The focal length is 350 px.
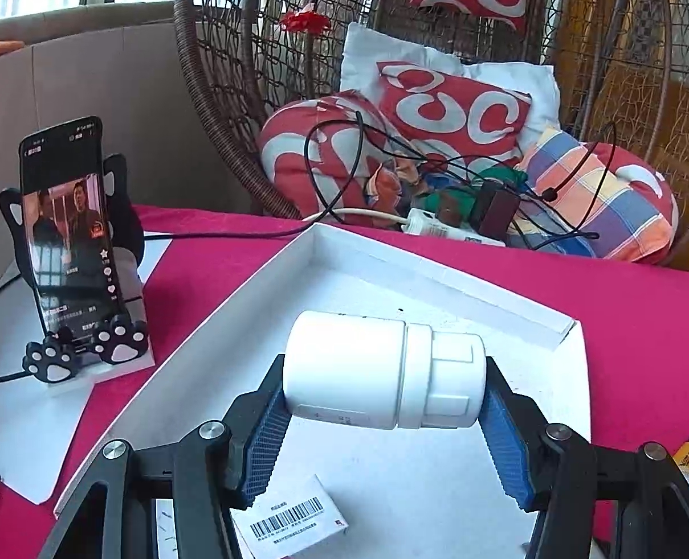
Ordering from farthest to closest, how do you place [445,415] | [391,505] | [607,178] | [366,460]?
1. [607,178]
2. [366,460]
3. [391,505]
4. [445,415]

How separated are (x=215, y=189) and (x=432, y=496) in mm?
814

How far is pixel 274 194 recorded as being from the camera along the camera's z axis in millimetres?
391

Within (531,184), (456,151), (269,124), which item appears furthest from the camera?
(456,151)

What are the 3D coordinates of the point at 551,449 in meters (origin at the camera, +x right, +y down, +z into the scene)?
(0.048, 0.041, 0.065)

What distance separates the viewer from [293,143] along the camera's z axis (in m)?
0.387

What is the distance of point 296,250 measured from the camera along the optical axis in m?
0.290

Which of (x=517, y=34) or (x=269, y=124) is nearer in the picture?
(x=269, y=124)

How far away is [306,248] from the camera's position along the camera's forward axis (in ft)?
0.993

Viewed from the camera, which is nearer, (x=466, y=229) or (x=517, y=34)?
(x=466, y=229)

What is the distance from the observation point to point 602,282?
1.157 feet

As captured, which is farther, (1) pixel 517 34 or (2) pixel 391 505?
(1) pixel 517 34

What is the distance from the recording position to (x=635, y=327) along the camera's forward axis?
294mm

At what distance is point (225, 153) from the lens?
360mm

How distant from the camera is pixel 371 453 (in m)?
0.193

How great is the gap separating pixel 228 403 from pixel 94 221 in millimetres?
154

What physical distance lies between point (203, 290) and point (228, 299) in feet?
0.247

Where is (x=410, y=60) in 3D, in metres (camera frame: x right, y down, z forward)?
(0.144, -0.530, 0.716)

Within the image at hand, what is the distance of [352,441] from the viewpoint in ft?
0.653

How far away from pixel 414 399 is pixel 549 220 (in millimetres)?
560

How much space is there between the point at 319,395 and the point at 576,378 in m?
0.216

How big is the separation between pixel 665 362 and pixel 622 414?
0.398 ft

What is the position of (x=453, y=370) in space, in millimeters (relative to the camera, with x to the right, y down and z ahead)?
(30, 26, 92)
